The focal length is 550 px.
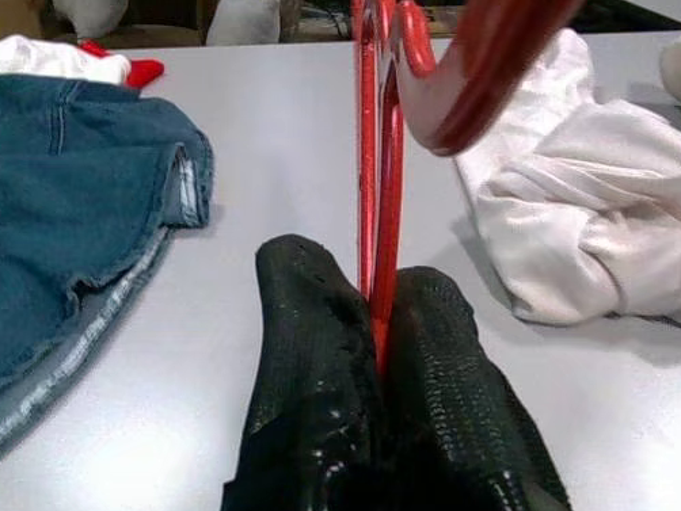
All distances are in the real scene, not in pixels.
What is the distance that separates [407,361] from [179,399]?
18.6 cm

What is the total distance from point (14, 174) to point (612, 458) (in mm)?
344

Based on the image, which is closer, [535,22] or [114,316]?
[535,22]

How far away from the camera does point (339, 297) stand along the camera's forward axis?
0.08m

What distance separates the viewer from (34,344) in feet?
0.82

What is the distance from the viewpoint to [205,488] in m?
0.20

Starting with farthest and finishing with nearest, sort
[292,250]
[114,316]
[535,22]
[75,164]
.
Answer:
[75,164]
[114,316]
[292,250]
[535,22]

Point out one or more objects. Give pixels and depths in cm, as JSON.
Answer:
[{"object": "white garment", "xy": [585, 203], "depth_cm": 28.0}]

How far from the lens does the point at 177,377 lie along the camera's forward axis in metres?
0.24

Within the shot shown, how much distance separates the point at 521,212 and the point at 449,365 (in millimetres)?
234

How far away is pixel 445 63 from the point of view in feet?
0.21

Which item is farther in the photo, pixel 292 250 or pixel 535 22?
pixel 292 250

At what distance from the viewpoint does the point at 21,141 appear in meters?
0.36

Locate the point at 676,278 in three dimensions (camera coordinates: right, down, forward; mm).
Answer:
(152, 10, 254)

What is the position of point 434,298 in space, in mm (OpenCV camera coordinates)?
(13, 6, 79)

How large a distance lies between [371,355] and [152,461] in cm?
17.3

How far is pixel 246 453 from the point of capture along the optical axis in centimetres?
6.1

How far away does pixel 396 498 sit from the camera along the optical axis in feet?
0.21
